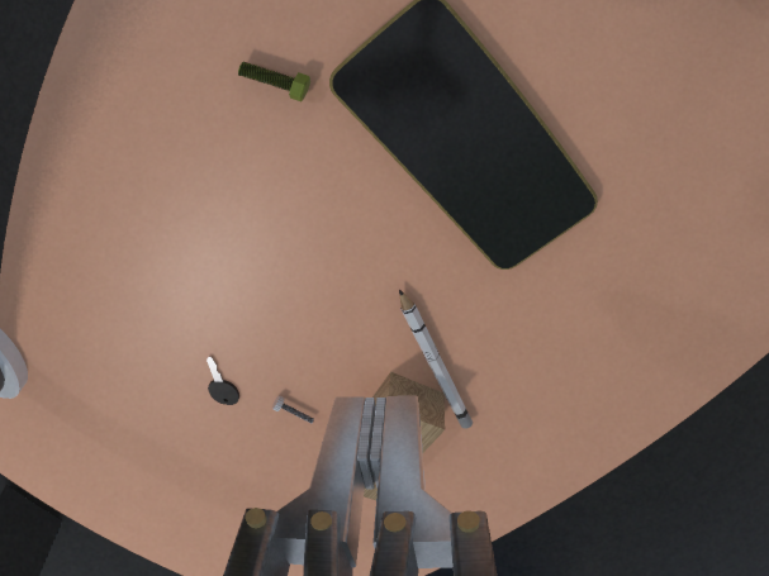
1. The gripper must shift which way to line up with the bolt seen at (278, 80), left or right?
left
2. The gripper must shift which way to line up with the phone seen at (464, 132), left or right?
right
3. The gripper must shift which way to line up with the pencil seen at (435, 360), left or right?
right
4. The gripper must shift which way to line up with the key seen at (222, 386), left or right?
left
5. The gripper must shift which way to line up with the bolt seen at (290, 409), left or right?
left
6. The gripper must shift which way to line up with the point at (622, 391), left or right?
right
